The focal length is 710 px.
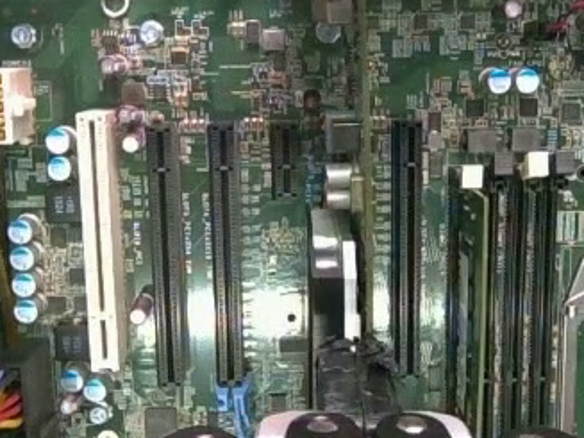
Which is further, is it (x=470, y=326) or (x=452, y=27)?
(x=470, y=326)

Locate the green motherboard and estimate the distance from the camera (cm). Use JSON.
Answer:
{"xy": [283, 90], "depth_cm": 23.3}

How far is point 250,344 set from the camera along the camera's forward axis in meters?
0.25

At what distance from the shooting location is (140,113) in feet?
0.76

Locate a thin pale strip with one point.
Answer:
(349, 279)

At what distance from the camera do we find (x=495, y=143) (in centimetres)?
23.3

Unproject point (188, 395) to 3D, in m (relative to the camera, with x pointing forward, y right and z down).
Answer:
(0.257, -0.036, 0.062)

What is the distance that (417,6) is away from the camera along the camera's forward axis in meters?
0.23

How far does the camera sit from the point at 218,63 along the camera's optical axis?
0.23 meters

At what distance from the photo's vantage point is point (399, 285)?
245mm

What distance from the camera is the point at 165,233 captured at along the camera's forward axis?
0.24 m

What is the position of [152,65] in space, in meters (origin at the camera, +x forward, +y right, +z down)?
(0.231, -0.046, -0.051)

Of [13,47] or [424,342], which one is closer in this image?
[13,47]

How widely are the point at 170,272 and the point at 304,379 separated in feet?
0.20

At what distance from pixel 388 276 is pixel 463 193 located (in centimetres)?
3.9

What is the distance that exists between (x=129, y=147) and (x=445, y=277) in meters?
0.12

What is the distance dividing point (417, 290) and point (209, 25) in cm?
11.4

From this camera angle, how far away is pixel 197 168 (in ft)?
0.78
